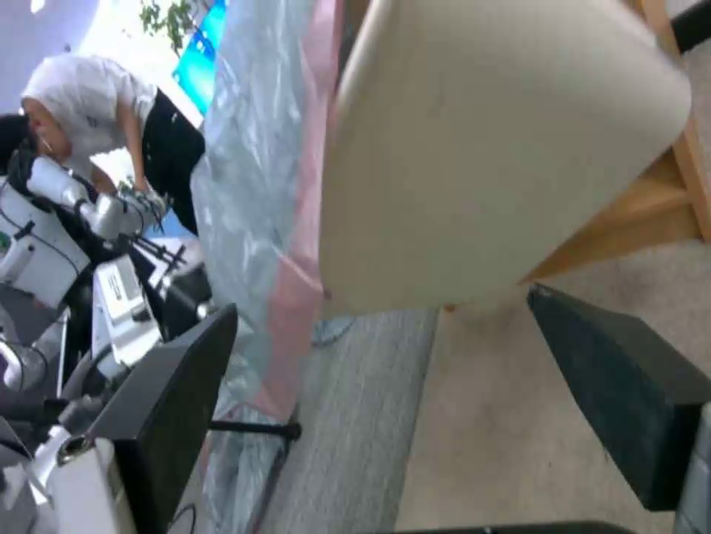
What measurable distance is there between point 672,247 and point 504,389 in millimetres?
262

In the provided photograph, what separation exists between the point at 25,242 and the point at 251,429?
100.9cm

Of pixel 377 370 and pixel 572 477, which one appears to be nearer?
pixel 572 477

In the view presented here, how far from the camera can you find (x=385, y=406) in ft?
2.356

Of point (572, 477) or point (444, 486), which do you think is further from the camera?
point (444, 486)

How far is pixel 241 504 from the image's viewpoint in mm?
776

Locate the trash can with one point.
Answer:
[488, 156]

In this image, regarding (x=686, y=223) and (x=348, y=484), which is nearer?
(x=686, y=223)

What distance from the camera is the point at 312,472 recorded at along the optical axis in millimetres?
764

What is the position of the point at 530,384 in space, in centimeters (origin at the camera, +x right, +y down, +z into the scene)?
(25.7, 12.7, 52.3)

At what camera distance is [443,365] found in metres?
0.662

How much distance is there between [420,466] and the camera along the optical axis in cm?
59.0

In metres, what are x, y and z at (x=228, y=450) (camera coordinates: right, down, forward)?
(-0.297, 0.320, 0.842)

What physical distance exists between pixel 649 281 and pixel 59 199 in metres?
1.576

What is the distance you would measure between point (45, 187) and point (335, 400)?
1132 millimetres

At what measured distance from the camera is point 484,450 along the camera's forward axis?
52.6cm

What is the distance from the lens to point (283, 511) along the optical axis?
772mm

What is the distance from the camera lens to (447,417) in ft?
1.974
